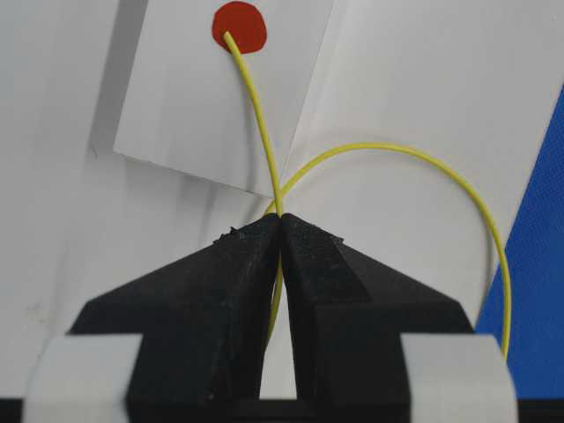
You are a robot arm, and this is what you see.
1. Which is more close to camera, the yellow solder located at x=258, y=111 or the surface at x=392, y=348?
surface at x=392, y=348
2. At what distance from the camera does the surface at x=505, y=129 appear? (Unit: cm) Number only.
20.5
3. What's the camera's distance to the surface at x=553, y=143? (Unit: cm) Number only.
21.7
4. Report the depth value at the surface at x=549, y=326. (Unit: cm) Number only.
22.9
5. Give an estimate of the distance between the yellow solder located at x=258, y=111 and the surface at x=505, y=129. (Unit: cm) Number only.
9.6
